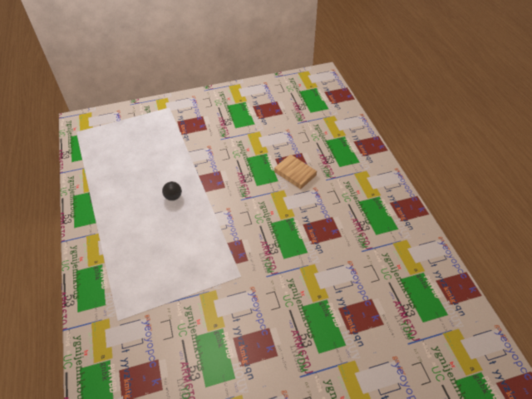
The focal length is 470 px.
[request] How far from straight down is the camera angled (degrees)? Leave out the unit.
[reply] 39
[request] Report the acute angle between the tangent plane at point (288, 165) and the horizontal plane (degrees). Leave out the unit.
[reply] 0
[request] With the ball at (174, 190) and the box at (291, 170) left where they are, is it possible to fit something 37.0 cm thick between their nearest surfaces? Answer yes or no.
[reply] no
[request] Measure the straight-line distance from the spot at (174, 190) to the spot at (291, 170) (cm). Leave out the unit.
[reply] 24.7
